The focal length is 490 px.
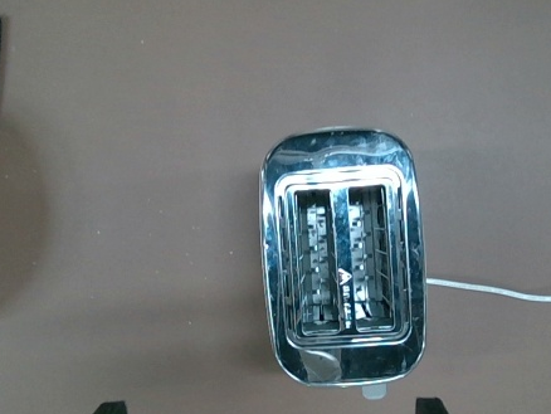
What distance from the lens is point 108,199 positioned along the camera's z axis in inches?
26.22

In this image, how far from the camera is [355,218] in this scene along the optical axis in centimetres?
52.5

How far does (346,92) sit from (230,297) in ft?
1.017

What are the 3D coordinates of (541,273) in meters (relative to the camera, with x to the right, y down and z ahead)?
(0.346, 0.087, 0.608)

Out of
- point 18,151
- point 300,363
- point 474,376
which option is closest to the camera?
point 300,363

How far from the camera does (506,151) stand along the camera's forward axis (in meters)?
0.617

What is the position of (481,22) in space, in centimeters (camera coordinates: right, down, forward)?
(26.7, -24.0, 62.5)

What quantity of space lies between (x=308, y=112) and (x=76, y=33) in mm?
331

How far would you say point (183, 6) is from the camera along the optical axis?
2.180ft

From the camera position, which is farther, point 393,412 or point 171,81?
point 171,81

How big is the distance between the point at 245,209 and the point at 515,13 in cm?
43.3

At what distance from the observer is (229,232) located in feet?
2.132

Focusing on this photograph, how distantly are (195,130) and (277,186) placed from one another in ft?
0.774

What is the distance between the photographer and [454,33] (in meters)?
0.628

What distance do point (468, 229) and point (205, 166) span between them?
13.96 inches

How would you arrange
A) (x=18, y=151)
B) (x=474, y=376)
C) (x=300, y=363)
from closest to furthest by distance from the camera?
(x=300, y=363), (x=474, y=376), (x=18, y=151)

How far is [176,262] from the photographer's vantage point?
0.655 m

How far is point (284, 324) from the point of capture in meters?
0.466

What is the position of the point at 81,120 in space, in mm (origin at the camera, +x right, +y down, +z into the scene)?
(-259, -116, 673)

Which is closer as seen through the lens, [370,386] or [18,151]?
[370,386]

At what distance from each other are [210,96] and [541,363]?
1.834 ft

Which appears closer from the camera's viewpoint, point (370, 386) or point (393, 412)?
point (370, 386)

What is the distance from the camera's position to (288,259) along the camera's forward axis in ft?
1.547
